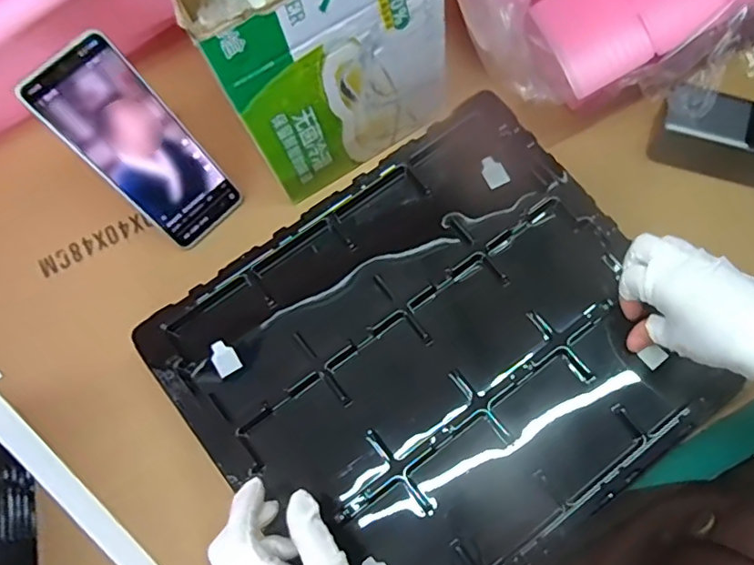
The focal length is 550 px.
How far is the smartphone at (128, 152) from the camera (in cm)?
46.9
